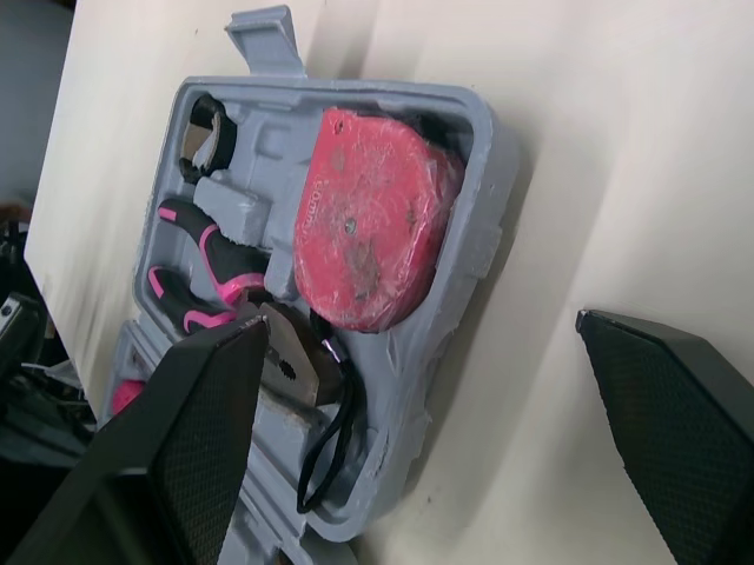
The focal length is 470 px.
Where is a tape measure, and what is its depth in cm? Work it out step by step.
Position in the image: (366, 218)
Edge pixels: (342, 327), (400, 122)
Size in pixels = √((400 − 342)² + (327 − 122)²) = 213 px
Physical size ≈ 5.5 cm
Distance from the camera = focal length × physical size ÷ size in pixels = 470 × 5.5 ÷ 213 = 12.1 cm
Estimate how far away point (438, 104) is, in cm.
10.8
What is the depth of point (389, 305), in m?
0.113
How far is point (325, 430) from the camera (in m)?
0.139
